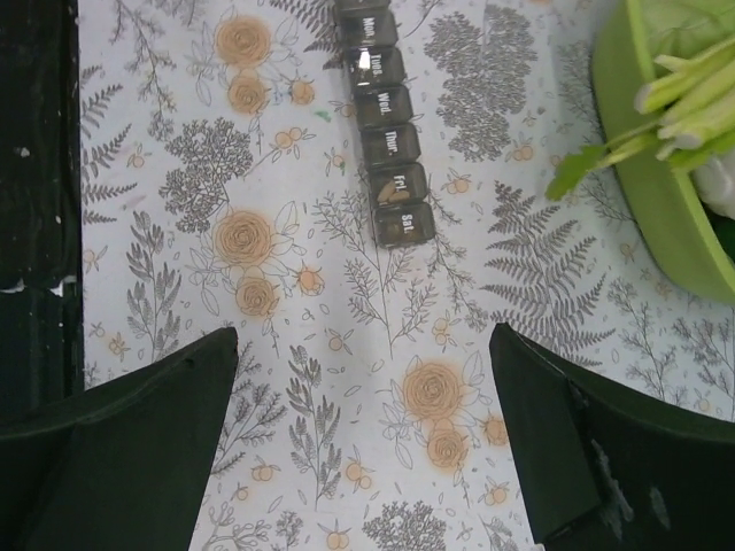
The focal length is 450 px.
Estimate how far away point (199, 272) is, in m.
0.310
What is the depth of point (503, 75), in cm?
35.0
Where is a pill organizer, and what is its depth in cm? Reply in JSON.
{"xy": [365, 22], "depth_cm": 31.6}
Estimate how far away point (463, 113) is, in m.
0.343
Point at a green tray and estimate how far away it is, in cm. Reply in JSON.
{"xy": [644, 29], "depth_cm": 28.7}
